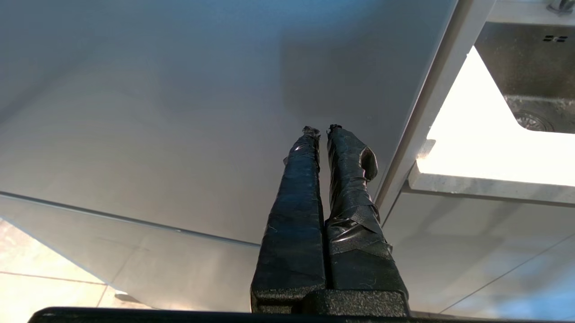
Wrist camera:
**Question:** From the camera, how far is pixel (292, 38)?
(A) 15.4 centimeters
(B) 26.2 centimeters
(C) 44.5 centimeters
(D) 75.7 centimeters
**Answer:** A

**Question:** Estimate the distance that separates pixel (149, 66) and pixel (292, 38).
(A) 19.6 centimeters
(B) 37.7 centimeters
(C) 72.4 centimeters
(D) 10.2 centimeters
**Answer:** D

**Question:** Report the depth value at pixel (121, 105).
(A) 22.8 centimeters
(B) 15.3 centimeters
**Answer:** A

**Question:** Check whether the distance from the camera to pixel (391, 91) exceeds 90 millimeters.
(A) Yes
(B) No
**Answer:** A

